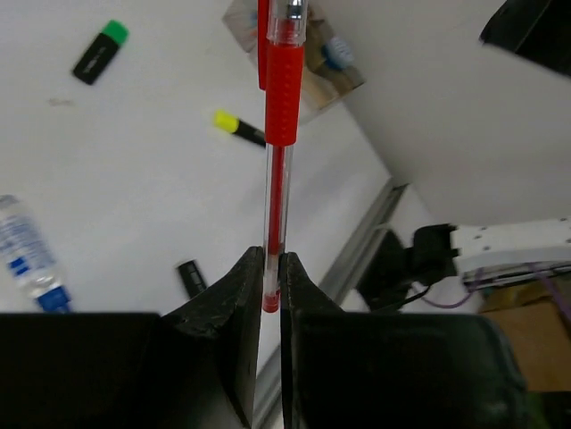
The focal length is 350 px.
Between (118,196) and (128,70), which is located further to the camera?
(128,70)

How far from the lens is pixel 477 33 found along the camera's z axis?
0.65 meters

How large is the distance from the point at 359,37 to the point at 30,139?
66.6cm

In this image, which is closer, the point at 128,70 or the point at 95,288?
the point at 95,288

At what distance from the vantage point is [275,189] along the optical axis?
0.12 m

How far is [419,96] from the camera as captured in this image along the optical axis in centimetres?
75.7

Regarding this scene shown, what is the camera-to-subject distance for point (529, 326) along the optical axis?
2.586ft

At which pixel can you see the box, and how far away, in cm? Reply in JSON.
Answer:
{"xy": [343, 79], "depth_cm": 70.8}

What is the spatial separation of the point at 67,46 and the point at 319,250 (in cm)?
43.9

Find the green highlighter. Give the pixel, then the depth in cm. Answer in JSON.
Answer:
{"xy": [101, 50], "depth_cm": 41.8}

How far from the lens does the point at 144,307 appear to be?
1.199ft

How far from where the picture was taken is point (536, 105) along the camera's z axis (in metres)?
0.66

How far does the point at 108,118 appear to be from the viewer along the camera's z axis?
41.1 centimetres

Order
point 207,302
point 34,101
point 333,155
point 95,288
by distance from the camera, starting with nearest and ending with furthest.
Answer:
point 207,302, point 95,288, point 34,101, point 333,155

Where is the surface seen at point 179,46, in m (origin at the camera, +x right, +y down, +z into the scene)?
(-0.160, -0.259, 0.526)

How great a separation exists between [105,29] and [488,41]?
435 millimetres

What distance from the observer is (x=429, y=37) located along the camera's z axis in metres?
0.69

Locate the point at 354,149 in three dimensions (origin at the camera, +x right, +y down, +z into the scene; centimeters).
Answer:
(15.0, -14.8, 76.3)

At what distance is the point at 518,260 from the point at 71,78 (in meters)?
0.64
